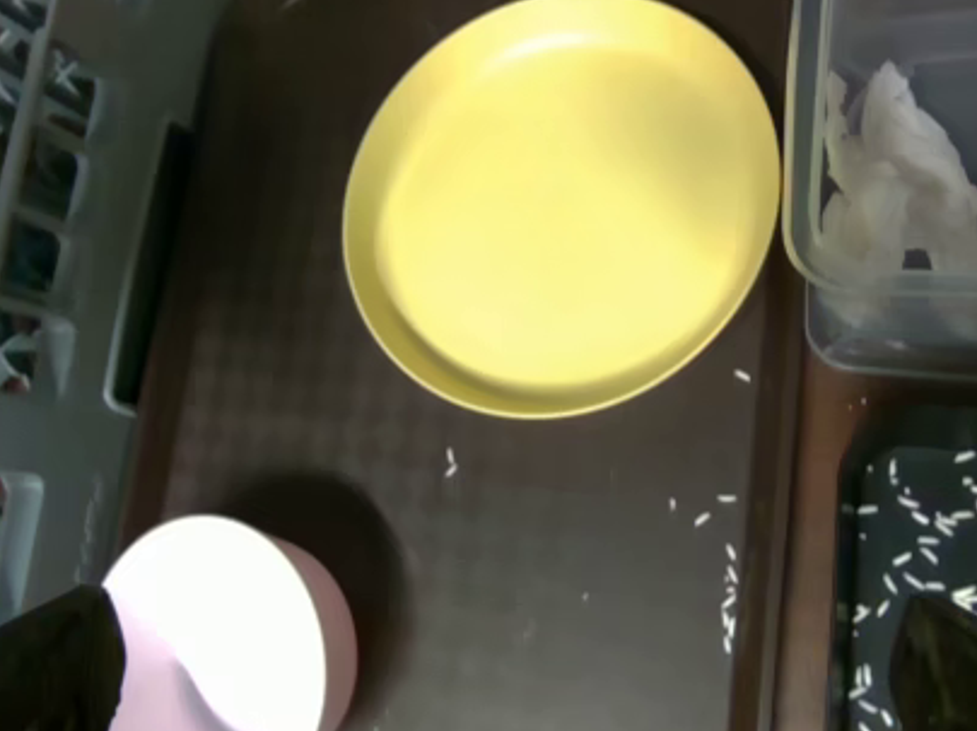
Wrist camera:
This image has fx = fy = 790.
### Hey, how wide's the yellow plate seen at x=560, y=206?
Around 189 millimetres

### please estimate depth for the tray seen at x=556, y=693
Around 301 millimetres

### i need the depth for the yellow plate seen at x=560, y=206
Around 339 millimetres

